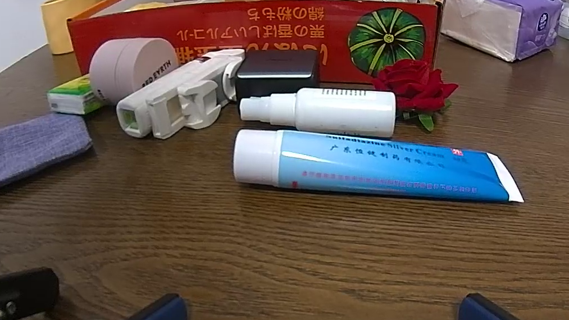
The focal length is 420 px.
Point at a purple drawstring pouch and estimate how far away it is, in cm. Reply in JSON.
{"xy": [10, 156], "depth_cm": 23.9}
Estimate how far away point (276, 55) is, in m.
0.291
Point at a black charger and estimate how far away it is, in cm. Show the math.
Location: (277, 74)
Edges: (232, 80), (318, 62)
Apparent span = sqrt((318 - 232)**2 + (80 - 62)**2) = 88 px
Actual span ~ 5.9 cm
Depth = focal length * actual span / apparent span = 420 * 5.9 / 88 = 28.2 cm
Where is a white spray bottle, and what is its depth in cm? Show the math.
Location: (324, 111)
Edges: (239, 105), (395, 115)
Apparent span = sqrt((395 - 239)**2 + (115 - 105)**2) = 156 px
Actual span ~ 9.6 cm
Depth = focal length * actual span / apparent span = 420 * 9.6 / 156 = 25.8 cm
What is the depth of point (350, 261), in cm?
17.6
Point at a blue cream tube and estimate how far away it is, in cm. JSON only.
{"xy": [369, 167], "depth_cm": 20.0}
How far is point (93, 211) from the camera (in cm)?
20.1
